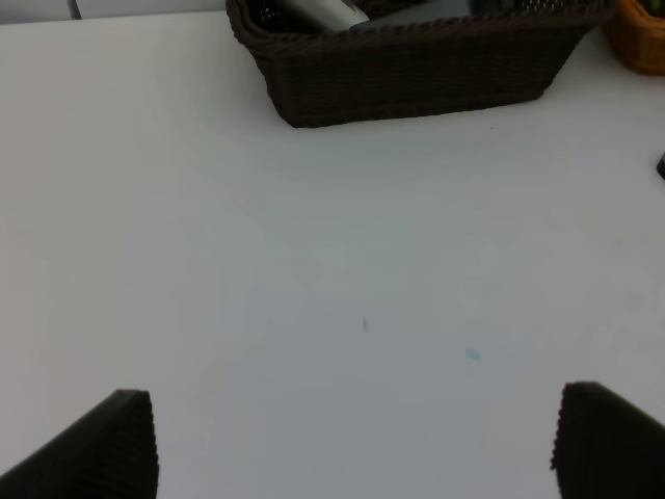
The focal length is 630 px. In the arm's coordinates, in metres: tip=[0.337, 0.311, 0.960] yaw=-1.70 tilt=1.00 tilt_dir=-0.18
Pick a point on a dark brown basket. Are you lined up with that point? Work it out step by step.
Dark brown basket: at (416, 74)
Going straight down, the gripper lands: below the image
Gap right in the image: about 0.078 m
Gap up in the image: about 0.358 m
Image right, in the arm's axes = (cos(yaw), sin(yaw)) = (cos(-1.70), sin(-1.70)) = (-0.129, -0.992)
Image up, in the arm's axes = (-sin(yaw), cos(yaw)) = (0.992, -0.129)
Move = gap right * image right + gap up * image up = 0.078 * (-0.129, -0.992) + 0.358 * (0.992, -0.129) = (0.345, -0.124) m
Target = tip + move = (0.337, 0.311) + (0.345, -0.124) = (0.682, 0.187) m
Length of the move = sqrt(0.345^2 + (-0.124)^2) = 0.367 m
Lined up (within 0.02 m)? 0.367 >= 0.02, so no
